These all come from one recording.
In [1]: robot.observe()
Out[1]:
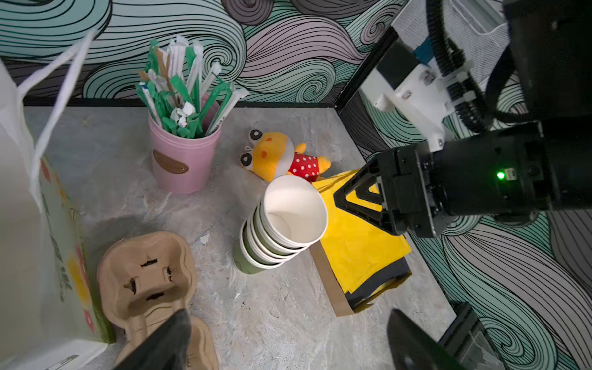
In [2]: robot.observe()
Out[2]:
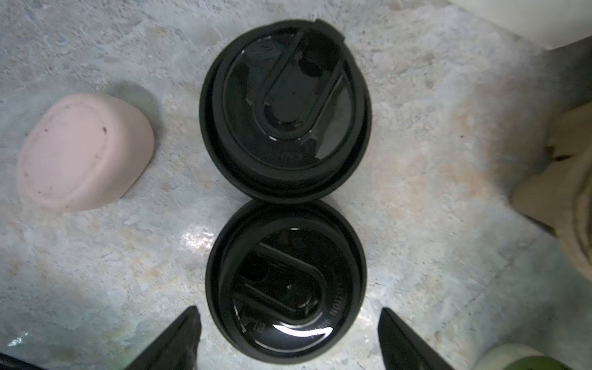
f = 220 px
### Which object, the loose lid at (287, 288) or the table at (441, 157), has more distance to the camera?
the table

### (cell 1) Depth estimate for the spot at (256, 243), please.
301 millimetres

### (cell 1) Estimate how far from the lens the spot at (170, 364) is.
75 millimetres

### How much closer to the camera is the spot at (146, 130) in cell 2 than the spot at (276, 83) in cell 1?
553 millimetres

